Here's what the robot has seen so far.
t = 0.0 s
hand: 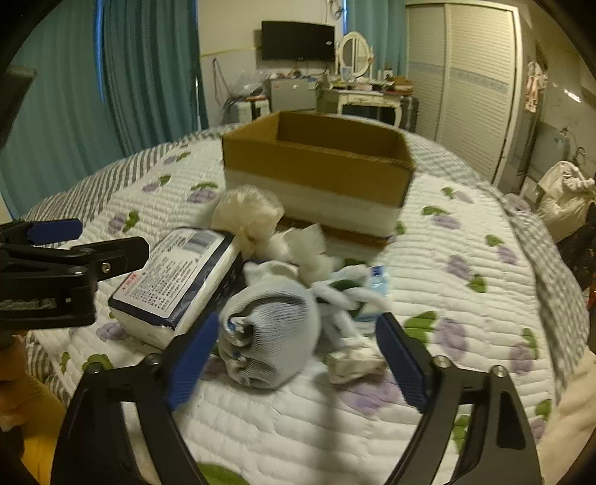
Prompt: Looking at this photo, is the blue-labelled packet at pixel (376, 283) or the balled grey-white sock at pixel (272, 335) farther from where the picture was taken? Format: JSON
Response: {"value": "blue-labelled packet"}

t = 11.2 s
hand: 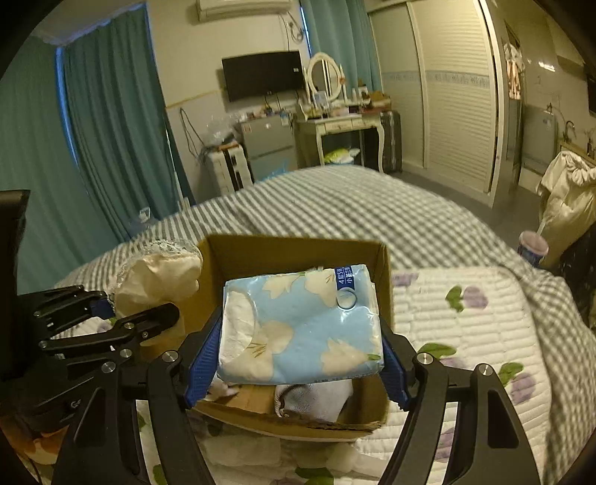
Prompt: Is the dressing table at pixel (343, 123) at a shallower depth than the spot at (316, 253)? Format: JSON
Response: {"value": false}

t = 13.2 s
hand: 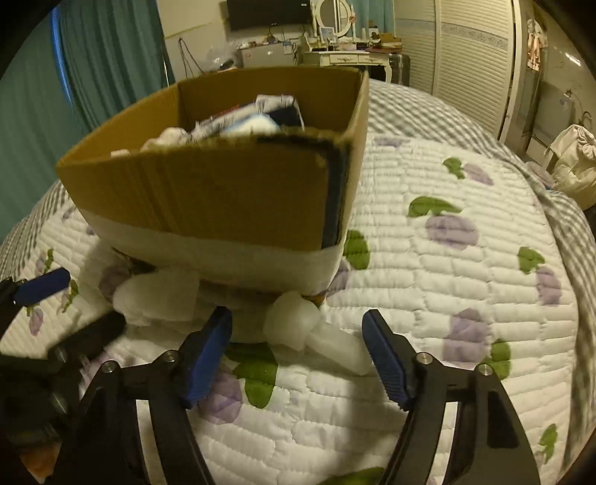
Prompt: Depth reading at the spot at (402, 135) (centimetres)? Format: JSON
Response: {"value_cm": 25.2}

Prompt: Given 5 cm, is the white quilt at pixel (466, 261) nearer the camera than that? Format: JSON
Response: {"value": false}

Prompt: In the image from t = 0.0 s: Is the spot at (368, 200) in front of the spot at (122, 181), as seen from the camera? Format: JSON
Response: {"value": true}

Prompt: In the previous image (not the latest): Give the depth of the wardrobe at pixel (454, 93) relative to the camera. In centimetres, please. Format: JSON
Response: {"value_cm": 129.3}

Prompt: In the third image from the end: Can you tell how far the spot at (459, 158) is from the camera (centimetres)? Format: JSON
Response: {"value_cm": 45.7}

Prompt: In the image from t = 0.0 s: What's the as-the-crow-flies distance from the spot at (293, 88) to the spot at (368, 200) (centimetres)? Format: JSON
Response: {"value_cm": 183.3}

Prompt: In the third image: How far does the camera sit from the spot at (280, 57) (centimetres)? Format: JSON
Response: {"value_cm": 127.5}

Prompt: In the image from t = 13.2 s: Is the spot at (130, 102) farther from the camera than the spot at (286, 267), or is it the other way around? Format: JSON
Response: {"value": "spot at (130, 102)"}

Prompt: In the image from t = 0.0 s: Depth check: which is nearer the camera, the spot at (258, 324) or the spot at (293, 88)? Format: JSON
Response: {"value": "spot at (258, 324)"}

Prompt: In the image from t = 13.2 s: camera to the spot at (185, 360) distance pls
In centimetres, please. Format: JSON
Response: {"value_cm": 7.1}

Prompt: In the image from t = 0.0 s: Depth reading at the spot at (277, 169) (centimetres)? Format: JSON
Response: {"value_cm": 23.1}

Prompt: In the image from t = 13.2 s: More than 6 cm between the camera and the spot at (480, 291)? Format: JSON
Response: {"value": true}

